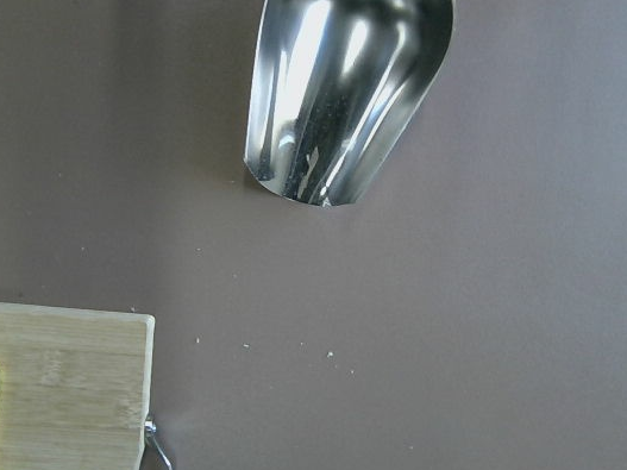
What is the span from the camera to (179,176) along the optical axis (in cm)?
31.7

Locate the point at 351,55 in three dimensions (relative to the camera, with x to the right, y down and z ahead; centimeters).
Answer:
(2.0, -9.7, 29.9)

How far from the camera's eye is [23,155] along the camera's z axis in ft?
1.008

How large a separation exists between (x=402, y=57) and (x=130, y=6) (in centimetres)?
15.4

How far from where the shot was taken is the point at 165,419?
330 millimetres

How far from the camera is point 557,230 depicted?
34.1cm

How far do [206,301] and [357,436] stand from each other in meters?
0.126

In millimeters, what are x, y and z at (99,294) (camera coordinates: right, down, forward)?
(-126, 35, 319)

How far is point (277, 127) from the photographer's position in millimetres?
302

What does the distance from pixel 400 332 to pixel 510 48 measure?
0.181 m

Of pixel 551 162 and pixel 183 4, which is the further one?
pixel 551 162

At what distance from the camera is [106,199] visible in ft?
1.031

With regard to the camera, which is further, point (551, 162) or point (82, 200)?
point (551, 162)

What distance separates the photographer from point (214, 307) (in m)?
0.327

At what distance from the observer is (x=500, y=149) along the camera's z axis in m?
0.333

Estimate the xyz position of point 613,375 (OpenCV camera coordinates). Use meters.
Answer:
(0.189, 0.089, 0.355)

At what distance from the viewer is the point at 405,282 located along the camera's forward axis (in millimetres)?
336

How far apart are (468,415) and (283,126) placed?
0.695 feet

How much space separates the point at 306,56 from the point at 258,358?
6.97 inches

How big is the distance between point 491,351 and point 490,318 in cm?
2.1

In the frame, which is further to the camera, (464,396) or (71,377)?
(464,396)
